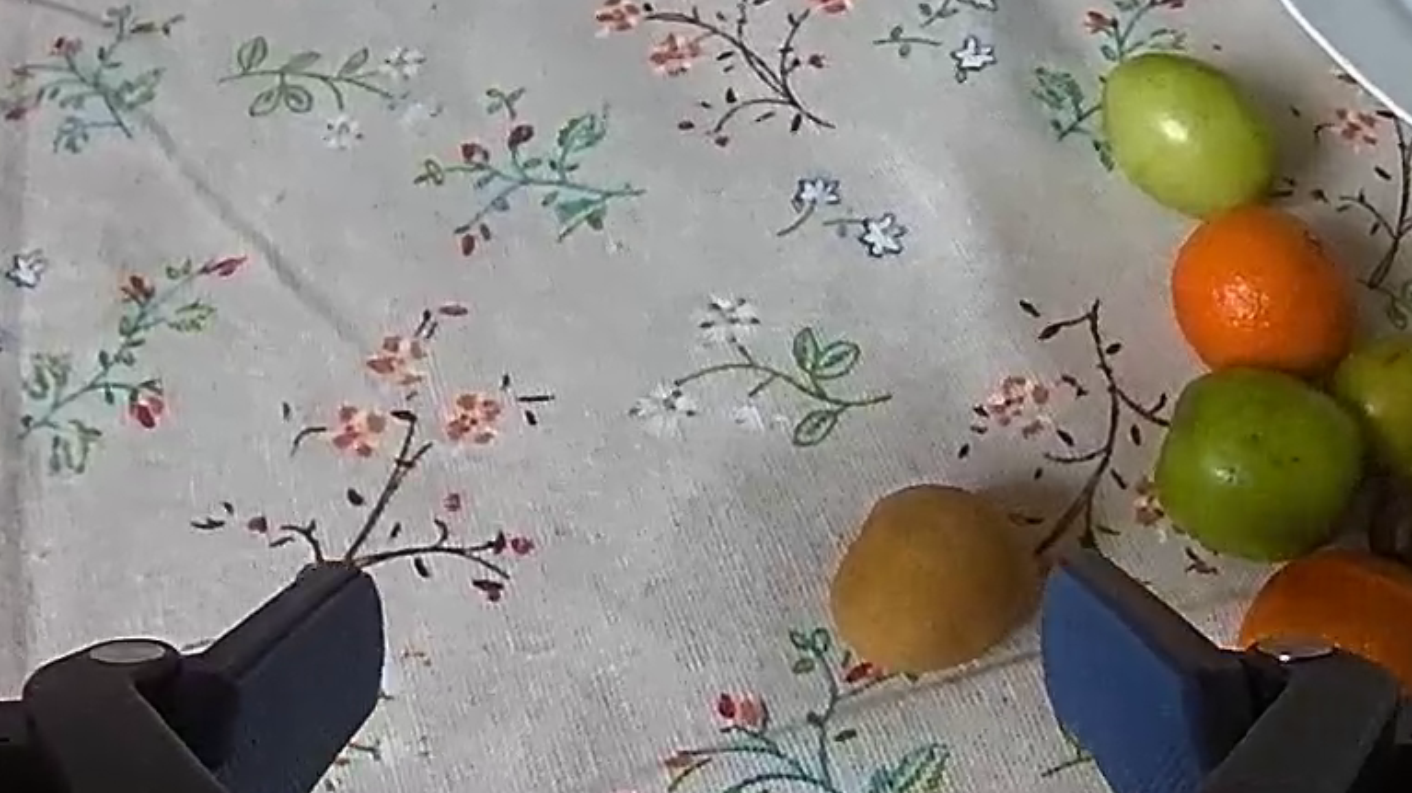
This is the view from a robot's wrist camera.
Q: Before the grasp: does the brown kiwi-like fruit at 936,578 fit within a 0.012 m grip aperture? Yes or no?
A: no
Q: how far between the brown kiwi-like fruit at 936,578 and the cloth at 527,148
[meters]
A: approximately 0.125 m
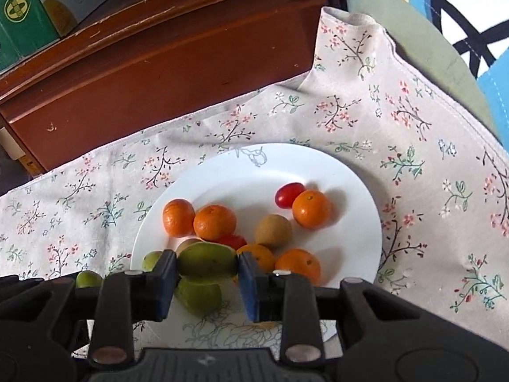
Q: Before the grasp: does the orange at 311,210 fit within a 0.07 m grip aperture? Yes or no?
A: yes
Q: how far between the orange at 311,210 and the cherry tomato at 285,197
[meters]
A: approximately 0.030 m
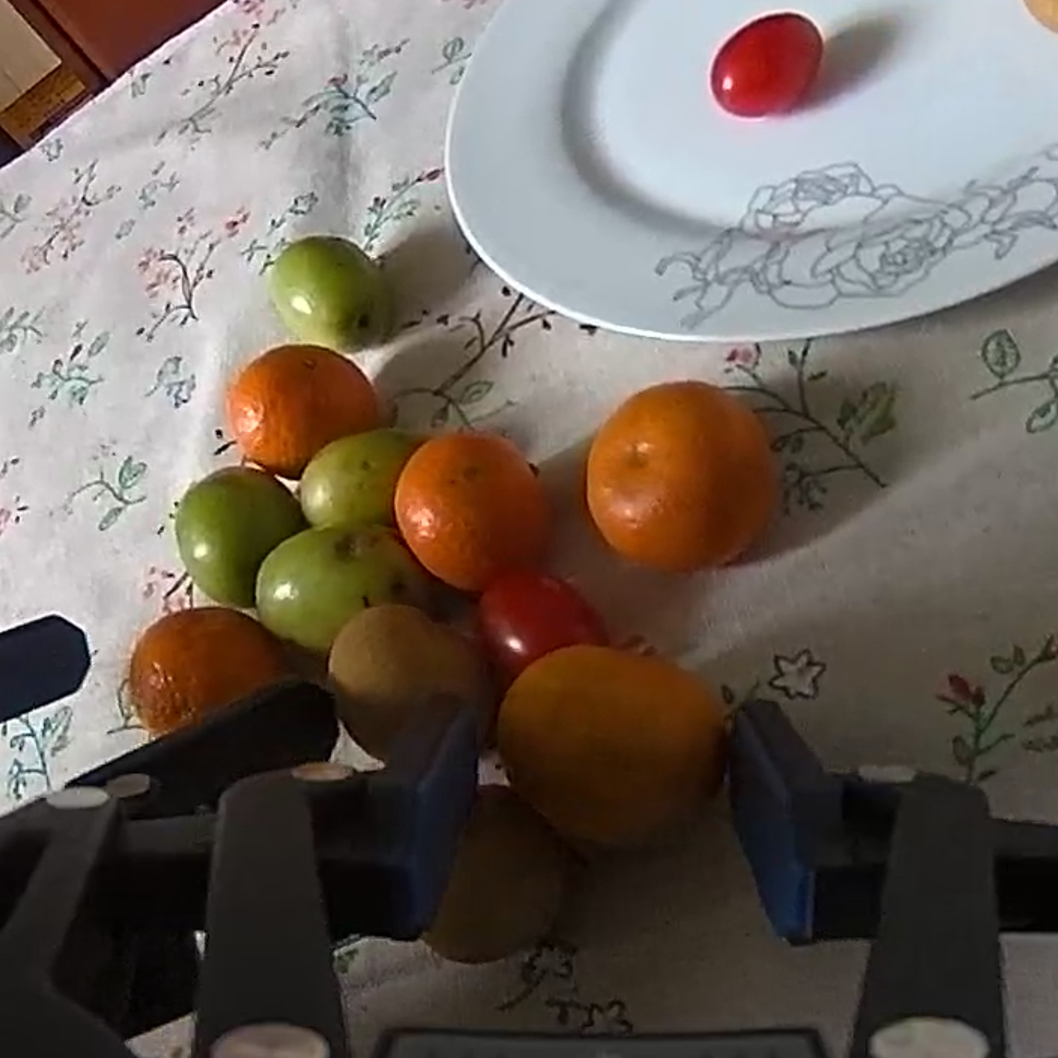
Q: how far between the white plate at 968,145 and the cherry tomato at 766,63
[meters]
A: approximately 0.050 m
